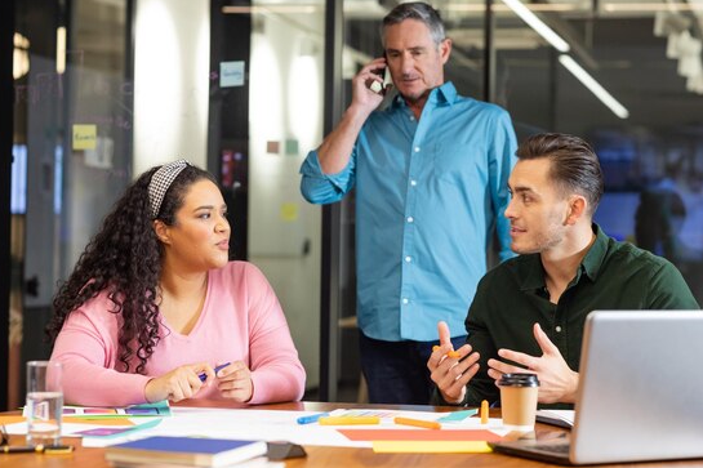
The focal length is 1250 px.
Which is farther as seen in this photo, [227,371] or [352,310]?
[352,310]

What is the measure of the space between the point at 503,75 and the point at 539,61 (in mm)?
162

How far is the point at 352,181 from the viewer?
4.38 metres

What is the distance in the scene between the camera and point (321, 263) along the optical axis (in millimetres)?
5118

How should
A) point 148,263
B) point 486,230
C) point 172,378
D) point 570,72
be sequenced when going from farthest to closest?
1. point 570,72
2. point 486,230
3. point 148,263
4. point 172,378

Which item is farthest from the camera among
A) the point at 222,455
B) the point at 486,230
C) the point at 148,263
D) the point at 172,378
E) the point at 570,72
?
the point at 570,72

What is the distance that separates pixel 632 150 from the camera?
5.02 m

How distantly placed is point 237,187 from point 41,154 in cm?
98

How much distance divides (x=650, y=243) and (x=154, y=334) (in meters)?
2.51

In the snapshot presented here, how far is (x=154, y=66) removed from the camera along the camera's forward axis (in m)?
5.41

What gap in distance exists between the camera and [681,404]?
2.17 m

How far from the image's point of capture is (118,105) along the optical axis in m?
5.46

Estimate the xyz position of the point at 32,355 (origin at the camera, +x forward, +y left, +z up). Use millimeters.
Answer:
(5607, 1422, -541)

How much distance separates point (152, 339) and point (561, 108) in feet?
7.97

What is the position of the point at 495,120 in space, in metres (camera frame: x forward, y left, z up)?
(4.14, -0.48, 0.38)

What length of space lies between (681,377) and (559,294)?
38.6 inches

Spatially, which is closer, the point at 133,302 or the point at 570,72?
the point at 133,302

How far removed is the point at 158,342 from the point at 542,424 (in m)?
1.08

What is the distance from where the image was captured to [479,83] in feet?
16.4

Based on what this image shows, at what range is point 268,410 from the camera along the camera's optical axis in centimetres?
283

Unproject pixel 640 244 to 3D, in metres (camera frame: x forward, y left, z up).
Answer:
(5.01, -1.16, -0.04)

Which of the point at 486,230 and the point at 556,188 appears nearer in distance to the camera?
the point at 556,188

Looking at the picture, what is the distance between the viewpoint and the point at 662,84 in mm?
4973
